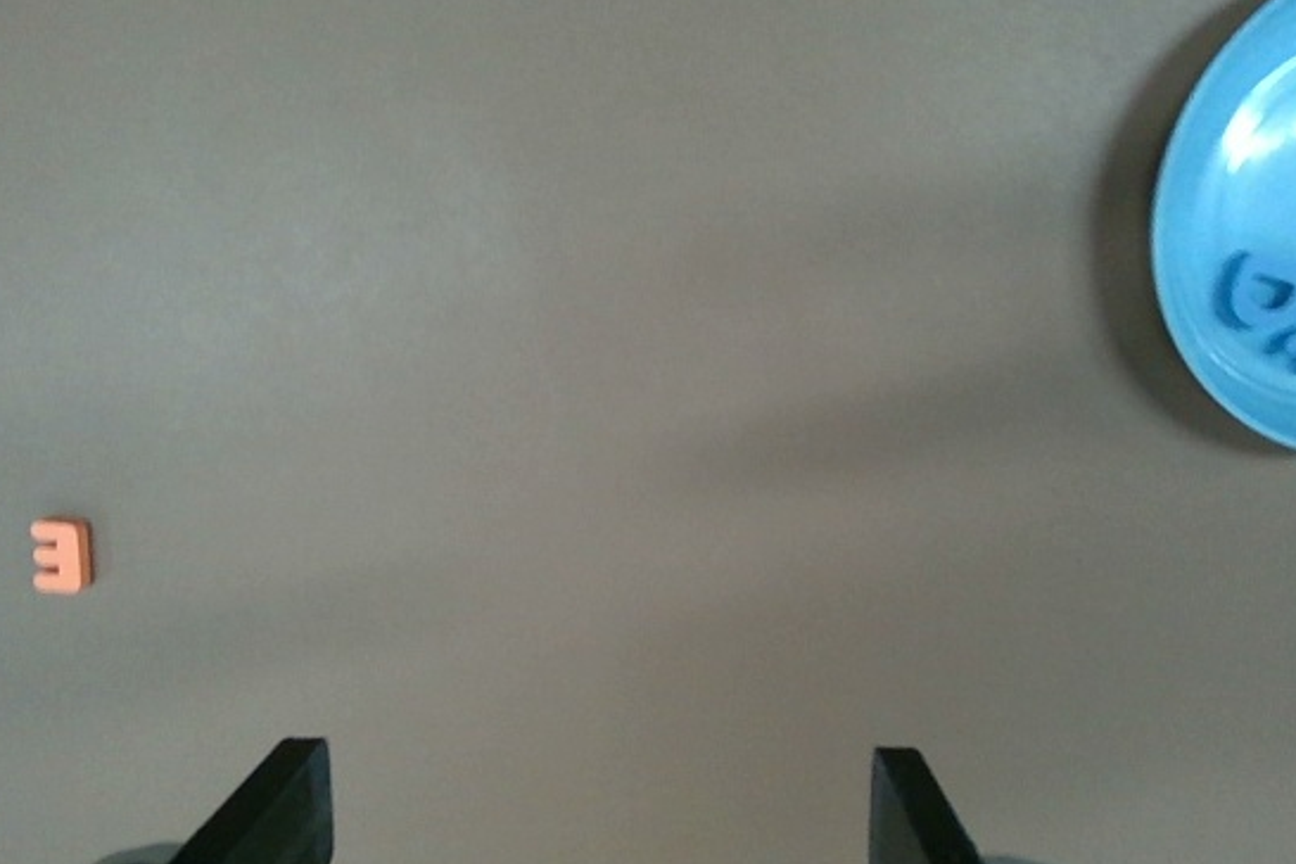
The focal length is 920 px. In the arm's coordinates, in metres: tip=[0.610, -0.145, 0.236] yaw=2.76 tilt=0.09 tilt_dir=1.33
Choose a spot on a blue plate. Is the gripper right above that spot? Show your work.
Blue plate: at (1282, 200)
Going straight down, the gripper lands at: (629, 486)
Gap right in the image: about 0.272 m
Gap up in the image: about 0.115 m
Image right, in the arm's axes = (cos(yaw), sin(yaw)) = (cos(2.76), sin(2.76)) = (-0.928, 0.372)
Image up, in the arm's axes = (-sin(yaw), cos(yaw)) = (-0.372, -0.928)
Move = gap right * image right + gap up * image up = 0.272 * (-0.928, 0.372) + 0.115 * (-0.372, -0.928) = (-0.295, -0.006) m
Target = tip + move = (0.610, -0.145) + (-0.295, -0.006) = (0.315, -0.151) m
Length of the move = sqrt((-0.295)^2 + (-0.006)^2) = 0.295 m
Lined up (within 0.02 m)? 0.295 >= 0.02, so no
